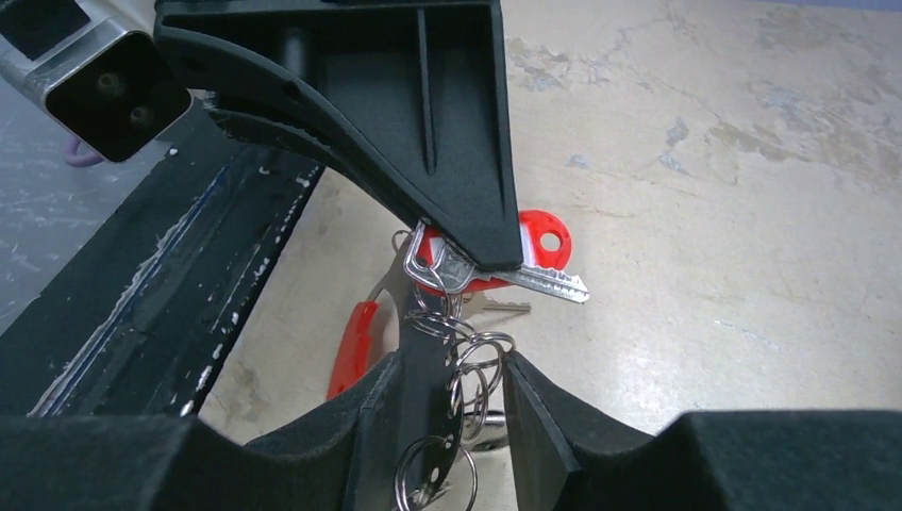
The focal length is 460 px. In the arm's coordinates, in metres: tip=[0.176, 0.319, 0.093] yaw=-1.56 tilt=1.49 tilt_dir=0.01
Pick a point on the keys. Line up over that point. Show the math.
Keys: at (537, 279)
Going straight down, the gripper lands at: (453, 343)
Offset right in the picture: about 0.024 m
Offset up in the picture: about 0.008 m
Picture right, in the arm's axes = (cos(yaw), sin(yaw)) = (cos(-1.56), sin(-1.56)) = (0.011, -1.000)
Picture up, in the arm's axes = (-sin(yaw), cos(yaw)) = (1.000, 0.011)
Move = offset right * picture right + offset up * picture up = 0.024 * (0.011, -1.000) + 0.008 * (1.000, 0.011) = (0.008, -0.024) m
Target = tip + move = (0.176, 0.319) + (0.008, -0.024) = (0.184, 0.295) m
Distance to move = sqrt(0.008^2 + (-0.024)^2) = 0.025 m
Lined up before moving (within 0.02 m)? 0.025 >= 0.02, so no
